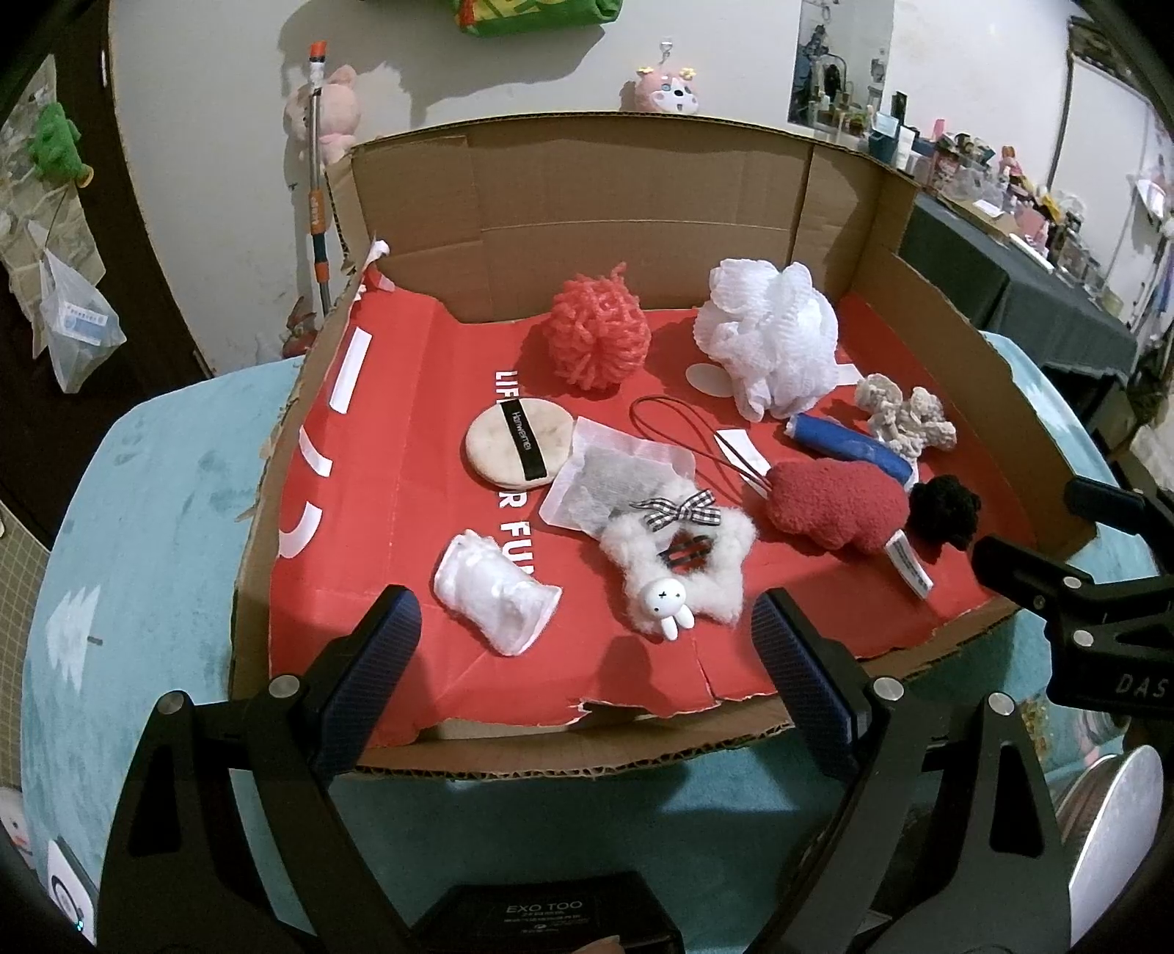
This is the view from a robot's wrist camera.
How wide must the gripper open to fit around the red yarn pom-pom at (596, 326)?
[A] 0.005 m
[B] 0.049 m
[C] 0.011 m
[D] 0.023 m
[B] 0.049 m
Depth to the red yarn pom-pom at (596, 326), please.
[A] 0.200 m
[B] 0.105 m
[A] 0.200 m
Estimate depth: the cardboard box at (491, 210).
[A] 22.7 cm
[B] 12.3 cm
[A] 22.7 cm
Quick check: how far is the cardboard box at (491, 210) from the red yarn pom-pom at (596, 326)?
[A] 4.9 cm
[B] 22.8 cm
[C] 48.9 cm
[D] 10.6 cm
[D] 10.6 cm
